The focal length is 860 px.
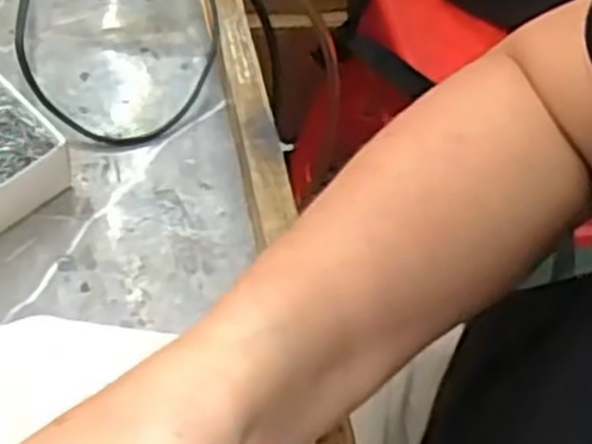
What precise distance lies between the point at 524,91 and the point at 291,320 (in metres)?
0.149

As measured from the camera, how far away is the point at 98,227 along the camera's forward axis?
43.9 centimetres

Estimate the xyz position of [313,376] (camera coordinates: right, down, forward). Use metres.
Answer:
(0.004, 0.049, 0.292)

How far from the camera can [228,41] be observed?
48.7 centimetres

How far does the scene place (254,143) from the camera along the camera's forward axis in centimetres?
44.9

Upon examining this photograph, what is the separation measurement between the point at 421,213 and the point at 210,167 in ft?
0.568

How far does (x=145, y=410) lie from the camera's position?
0.252 m

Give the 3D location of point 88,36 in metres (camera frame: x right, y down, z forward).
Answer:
(-0.127, -0.114, 0.509)

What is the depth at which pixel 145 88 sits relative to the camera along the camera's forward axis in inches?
19.39

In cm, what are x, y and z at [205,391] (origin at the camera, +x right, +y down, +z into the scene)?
(-2.7, 4.9, 25.8)

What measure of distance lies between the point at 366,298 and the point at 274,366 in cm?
4.5

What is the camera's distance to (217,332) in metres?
0.275

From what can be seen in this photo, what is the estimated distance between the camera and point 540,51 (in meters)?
0.375

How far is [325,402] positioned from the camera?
11.80 inches

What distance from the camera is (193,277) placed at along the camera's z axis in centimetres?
43.2
